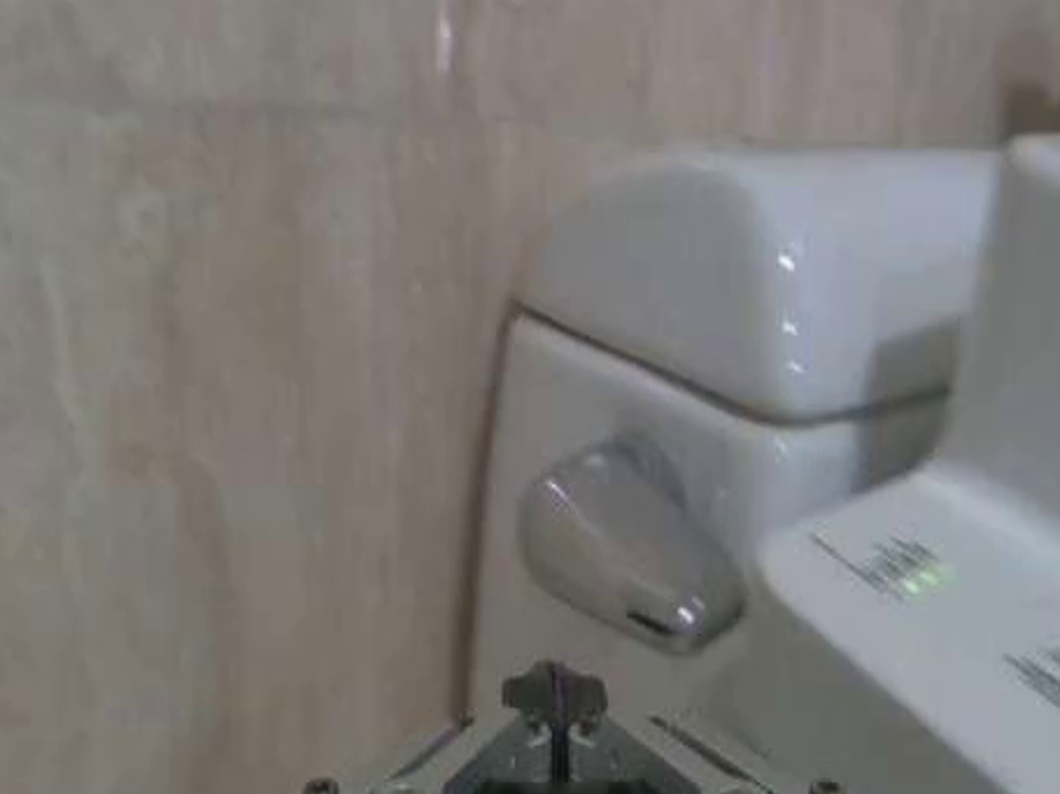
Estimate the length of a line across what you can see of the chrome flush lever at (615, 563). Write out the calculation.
True size ≈ 4.7 cm
Opposite edges: (566, 599), (688, 510)
Size in the image = √((688 − 566)² + (599 − 510)²) = 151 px
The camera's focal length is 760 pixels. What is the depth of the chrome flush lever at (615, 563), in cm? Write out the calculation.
Depth = focal length × true size ÷ size in the image = 760 × 4.7 ÷ 151 = 23.7 cm
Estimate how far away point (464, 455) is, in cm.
38.1
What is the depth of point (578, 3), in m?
0.378
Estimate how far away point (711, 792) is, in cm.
12.9
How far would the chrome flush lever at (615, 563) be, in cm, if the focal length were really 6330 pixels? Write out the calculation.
Depth = focal length × true size ÷ size in the image = 6330 × 4.7 ÷ 151 = 197.0 cm
